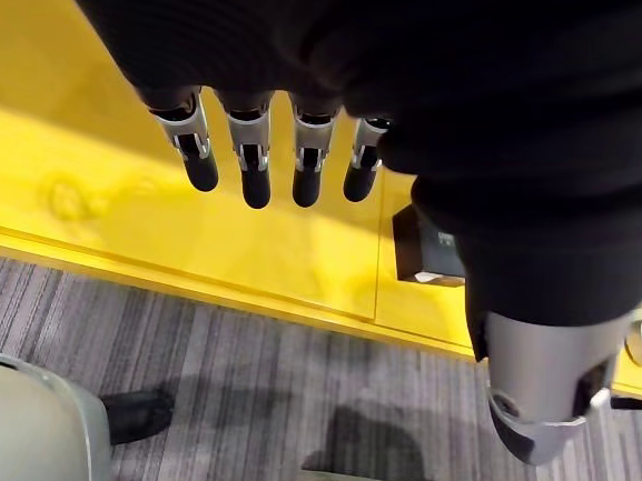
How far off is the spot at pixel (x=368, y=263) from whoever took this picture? 44.8 centimetres
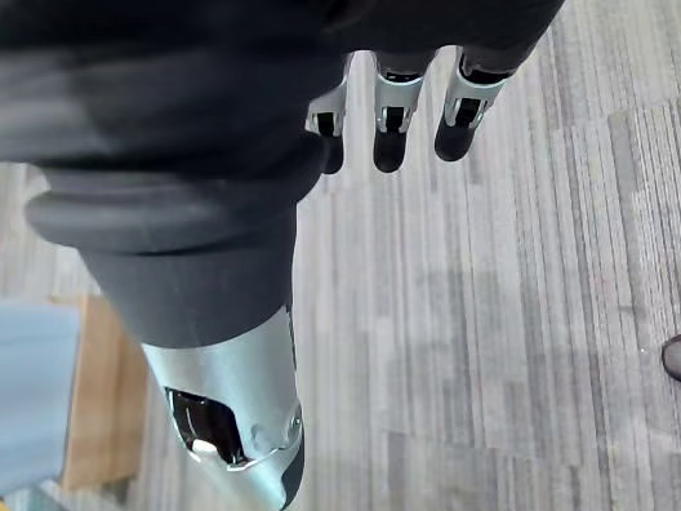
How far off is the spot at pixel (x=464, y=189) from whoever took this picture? 65.4 centimetres
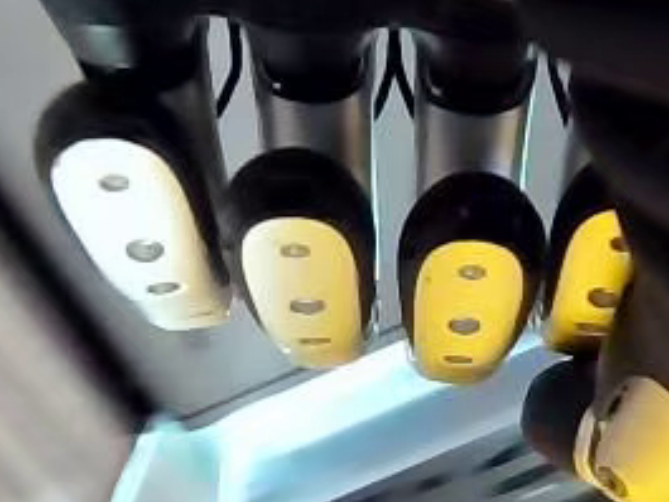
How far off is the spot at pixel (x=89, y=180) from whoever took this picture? 10.0 centimetres
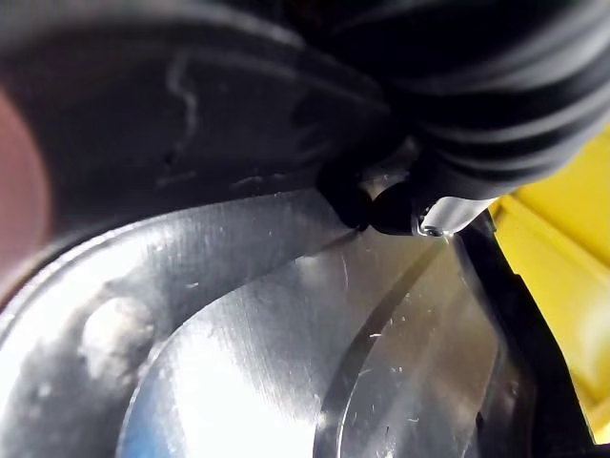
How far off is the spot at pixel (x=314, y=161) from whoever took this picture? 12.7 centimetres
